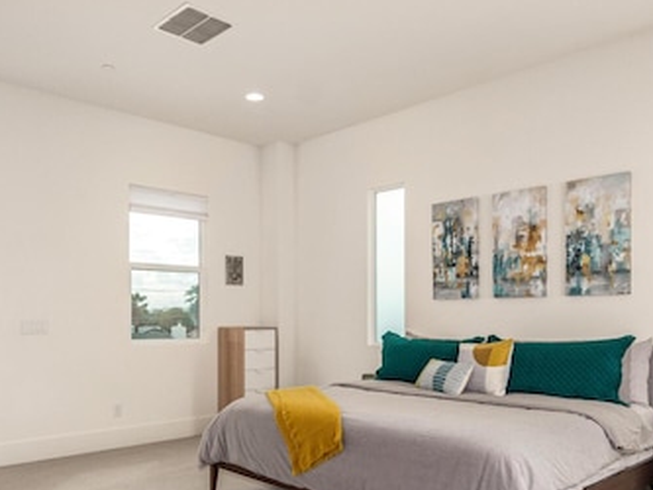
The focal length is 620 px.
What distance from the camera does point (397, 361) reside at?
4.65m

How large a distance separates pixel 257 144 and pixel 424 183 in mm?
1990

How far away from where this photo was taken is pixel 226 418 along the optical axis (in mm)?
3661

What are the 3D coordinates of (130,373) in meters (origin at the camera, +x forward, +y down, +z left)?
(5.21, 1.13, 1.72)

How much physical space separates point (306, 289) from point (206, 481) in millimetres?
2503

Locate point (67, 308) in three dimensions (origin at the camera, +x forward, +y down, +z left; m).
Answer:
(4.85, 0.52, 2.11)

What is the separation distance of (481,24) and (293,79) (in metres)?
1.43

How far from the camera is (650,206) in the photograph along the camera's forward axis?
412cm

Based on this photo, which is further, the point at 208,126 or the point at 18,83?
the point at 208,126

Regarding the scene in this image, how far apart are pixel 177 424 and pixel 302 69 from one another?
3.28 m

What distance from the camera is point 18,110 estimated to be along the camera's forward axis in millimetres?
4724

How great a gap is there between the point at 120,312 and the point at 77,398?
0.81 m

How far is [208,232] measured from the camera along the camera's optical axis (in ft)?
19.6

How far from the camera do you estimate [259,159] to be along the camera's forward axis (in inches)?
259

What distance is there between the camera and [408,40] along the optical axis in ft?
13.8

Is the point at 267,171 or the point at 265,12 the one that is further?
the point at 267,171

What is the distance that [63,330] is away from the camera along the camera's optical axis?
4809 mm

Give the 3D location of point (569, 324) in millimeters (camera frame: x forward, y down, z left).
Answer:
(4399, 562, -1660)

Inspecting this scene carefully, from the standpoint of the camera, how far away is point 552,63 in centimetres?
468

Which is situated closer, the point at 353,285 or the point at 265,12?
the point at 265,12

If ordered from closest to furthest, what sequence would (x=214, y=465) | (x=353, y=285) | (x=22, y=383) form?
(x=214, y=465) → (x=22, y=383) → (x=353, y=285)

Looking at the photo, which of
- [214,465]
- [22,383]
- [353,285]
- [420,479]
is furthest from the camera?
[353,285]

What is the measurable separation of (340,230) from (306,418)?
296 cm
